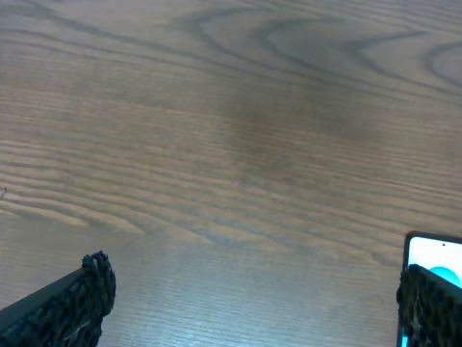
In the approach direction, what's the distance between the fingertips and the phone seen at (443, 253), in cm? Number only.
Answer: 18.3
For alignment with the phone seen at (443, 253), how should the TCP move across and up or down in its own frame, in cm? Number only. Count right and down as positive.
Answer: (19.5, 14.5)
